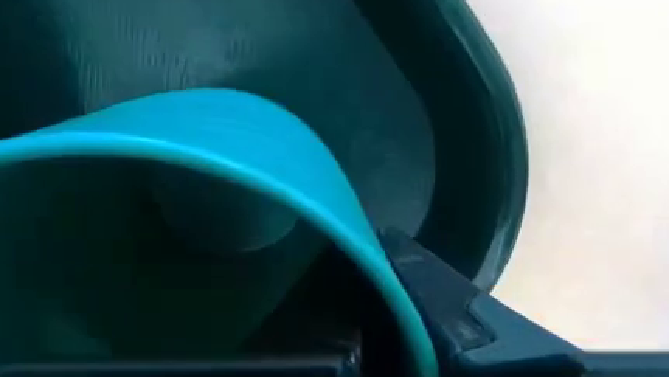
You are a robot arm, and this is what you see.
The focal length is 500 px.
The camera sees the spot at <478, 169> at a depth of 16.6cm.
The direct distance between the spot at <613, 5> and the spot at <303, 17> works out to 10.0cm.
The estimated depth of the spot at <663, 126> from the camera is 17.0cm.
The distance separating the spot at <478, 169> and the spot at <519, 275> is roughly 4.3cm.
